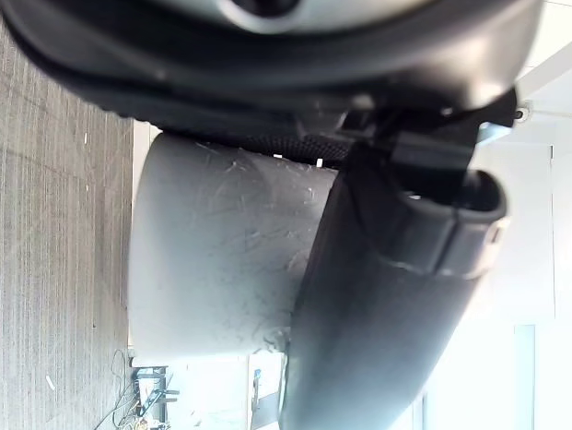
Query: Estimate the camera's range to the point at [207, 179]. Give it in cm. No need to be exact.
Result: Approximately 8 centimetres.
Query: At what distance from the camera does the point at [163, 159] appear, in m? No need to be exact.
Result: Approximately 0.08 metres.
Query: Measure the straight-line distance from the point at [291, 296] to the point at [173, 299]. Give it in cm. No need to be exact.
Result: Approximately 3 centimetres.
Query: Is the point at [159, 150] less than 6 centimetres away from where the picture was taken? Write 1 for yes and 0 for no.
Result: 0
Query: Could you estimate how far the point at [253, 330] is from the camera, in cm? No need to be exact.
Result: Approximately 8 centimetres.
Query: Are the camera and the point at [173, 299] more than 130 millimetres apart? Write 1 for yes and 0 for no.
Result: 0
